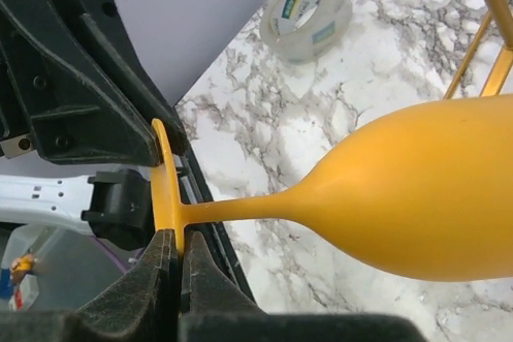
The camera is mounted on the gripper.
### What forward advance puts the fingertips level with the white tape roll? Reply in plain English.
Looks like 37 cm.

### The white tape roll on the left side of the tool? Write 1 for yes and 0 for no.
0

